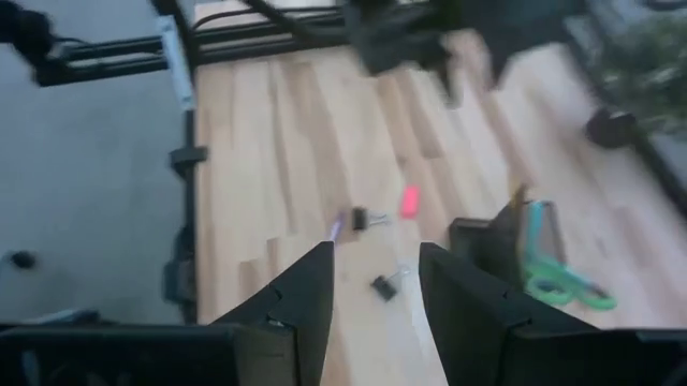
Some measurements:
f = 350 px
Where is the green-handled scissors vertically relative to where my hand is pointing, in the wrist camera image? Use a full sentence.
Relative to where the jaws point in the wrist view, the green-handled scissors is 16.2 cm down.
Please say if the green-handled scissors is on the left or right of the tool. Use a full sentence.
To center on the green-handled scissors, the arm must translate right.
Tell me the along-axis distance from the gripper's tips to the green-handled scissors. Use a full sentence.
The axial distance from the jaws to the green-handled scissors is 21.4 cm.
